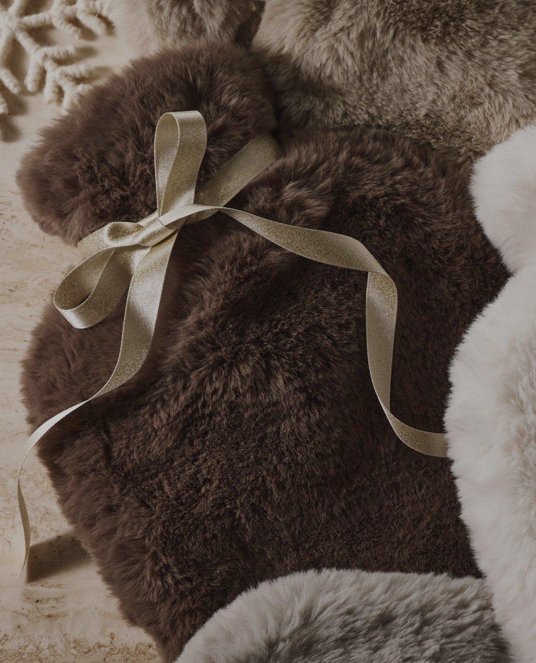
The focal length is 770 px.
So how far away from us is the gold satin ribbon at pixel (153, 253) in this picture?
Roughly 378 millimetres.
